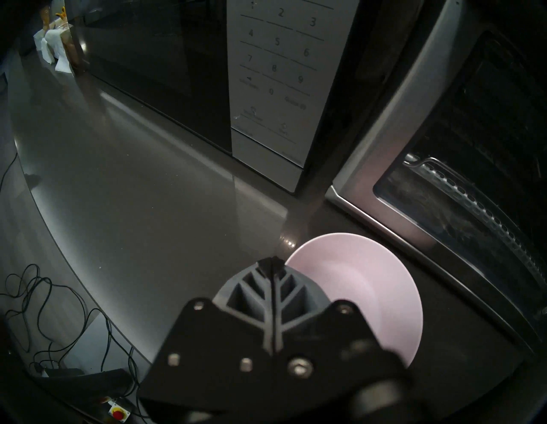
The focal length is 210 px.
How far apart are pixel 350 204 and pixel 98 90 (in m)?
0.45

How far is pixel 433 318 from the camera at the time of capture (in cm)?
18.5

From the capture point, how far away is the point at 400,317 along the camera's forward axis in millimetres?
158

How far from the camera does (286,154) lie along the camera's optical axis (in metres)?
0.18

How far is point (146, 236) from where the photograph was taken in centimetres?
19.9

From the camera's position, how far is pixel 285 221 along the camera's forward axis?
0.22m

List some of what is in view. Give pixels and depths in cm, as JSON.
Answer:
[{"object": "control strip", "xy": [275, 73], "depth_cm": 13.4}]

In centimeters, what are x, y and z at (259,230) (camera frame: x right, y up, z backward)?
(-1.2, -2.4, -21.5)

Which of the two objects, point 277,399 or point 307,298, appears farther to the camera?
point 307,298

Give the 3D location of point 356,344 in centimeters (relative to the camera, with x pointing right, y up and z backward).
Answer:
(2.5, -4.0, -5.6)

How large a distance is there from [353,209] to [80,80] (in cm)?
55.3

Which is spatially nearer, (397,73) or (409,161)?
(397,73)

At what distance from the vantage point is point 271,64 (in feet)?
0.43

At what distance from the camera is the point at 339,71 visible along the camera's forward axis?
0.364 feet

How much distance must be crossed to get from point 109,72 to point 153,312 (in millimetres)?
371

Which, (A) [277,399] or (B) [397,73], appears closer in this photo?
(A) [277,399]

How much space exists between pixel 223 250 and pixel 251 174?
0.10 metres

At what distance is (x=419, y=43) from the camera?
0.08 metres
